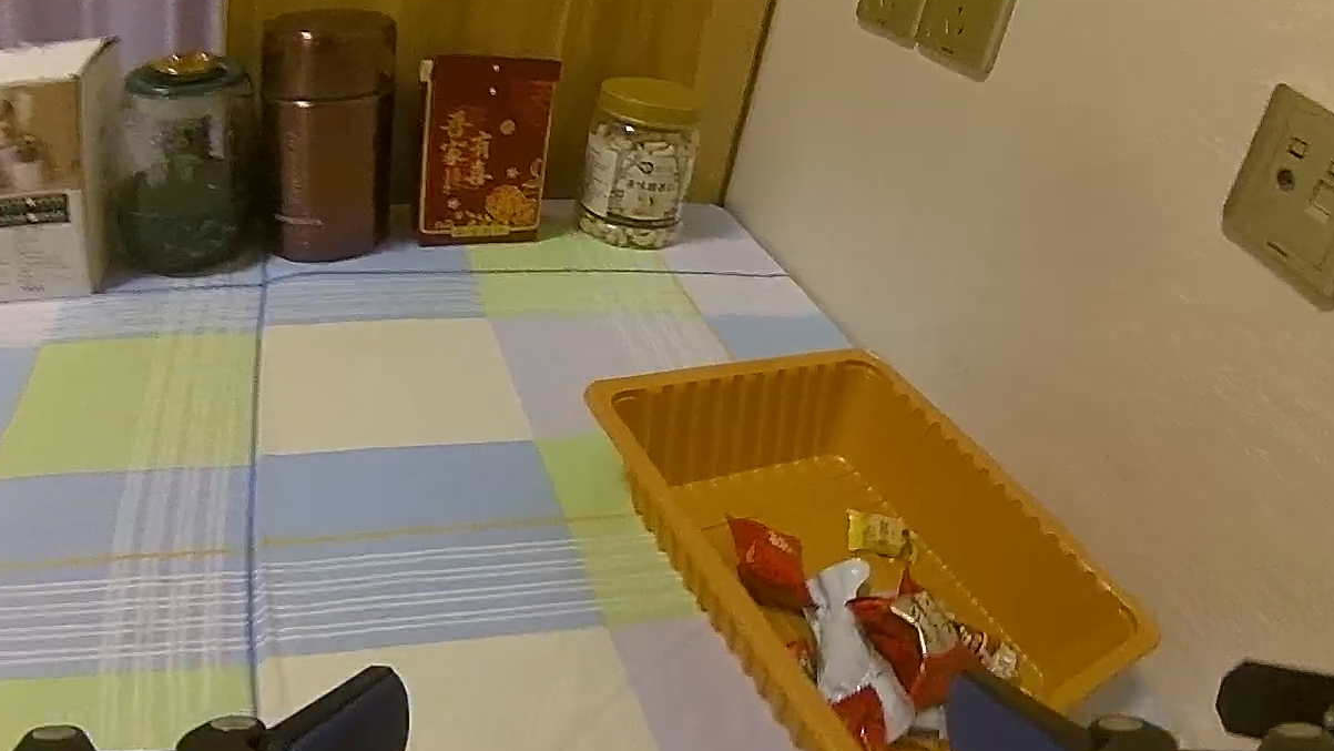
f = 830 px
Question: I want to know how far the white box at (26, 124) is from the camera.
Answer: 41.6 cm.

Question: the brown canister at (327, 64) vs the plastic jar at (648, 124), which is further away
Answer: The plastic jar.

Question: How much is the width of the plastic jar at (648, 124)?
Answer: 9.4 cm.

